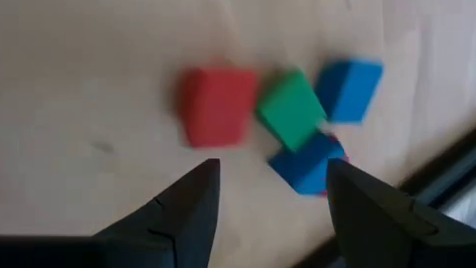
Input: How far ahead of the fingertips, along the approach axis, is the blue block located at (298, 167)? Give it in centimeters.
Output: Close to 7.4cm.
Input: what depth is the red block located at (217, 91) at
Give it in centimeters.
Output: The camera is 14.6cm from the red block located at (217, 91).
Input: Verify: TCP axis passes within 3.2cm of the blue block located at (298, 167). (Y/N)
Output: N
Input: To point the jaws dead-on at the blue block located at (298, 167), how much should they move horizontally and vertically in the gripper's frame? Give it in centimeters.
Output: To center the blue block located at (298, 167) on the tool axis, the gripper moves 2.3cm right and 4.1cm down.
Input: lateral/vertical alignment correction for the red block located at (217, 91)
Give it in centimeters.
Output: Correction is 2.2cm left and 1.5cm up.
